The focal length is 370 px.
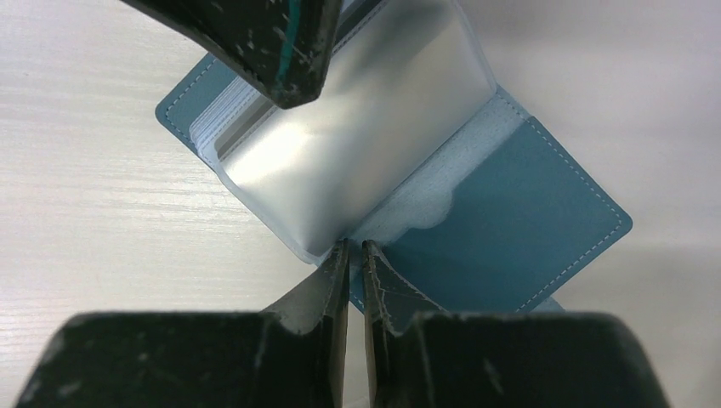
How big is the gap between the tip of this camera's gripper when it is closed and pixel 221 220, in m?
0.056

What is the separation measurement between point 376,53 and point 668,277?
0.578 ft

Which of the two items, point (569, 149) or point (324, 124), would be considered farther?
point (569, 149)

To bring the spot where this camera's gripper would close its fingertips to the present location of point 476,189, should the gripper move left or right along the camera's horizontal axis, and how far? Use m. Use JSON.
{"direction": "right", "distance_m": 0.048}

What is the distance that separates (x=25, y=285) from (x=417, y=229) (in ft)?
0.527

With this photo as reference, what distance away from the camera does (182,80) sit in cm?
13.6

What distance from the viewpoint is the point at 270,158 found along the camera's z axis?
0.406 feet

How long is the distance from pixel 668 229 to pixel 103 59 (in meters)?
0.250

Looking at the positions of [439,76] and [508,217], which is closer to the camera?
[439,76]

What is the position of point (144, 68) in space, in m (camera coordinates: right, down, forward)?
(-0.079, -0.051, 0.136)

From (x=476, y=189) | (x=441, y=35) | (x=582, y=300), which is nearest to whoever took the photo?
(x=441, y=35)

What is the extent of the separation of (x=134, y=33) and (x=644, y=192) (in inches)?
8.71

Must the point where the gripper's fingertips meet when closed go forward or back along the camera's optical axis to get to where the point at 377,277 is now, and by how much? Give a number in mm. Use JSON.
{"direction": "back", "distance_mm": 48}

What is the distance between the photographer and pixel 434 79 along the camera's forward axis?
0.398 ft

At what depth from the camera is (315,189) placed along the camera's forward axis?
0.417ft

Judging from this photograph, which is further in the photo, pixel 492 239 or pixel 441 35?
pixel 492 239

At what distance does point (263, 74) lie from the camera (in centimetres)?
8.5

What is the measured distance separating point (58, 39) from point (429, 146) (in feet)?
0.456

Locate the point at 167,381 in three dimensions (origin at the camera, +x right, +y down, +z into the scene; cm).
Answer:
(-1.6, 1.5, 3.0)

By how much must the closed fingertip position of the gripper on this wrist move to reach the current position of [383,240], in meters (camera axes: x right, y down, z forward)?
(0.012, -0.003, -0.002)

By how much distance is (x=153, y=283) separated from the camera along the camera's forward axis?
153mm

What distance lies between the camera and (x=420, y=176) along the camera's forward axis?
0.473 feet

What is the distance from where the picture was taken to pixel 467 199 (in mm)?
144

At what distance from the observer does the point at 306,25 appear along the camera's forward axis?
0.235 feet

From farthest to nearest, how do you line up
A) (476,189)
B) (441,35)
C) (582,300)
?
(582,300), (476,189), (441,35)

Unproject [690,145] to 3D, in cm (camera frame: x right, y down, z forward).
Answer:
(14.8, -2.7, 16.2)
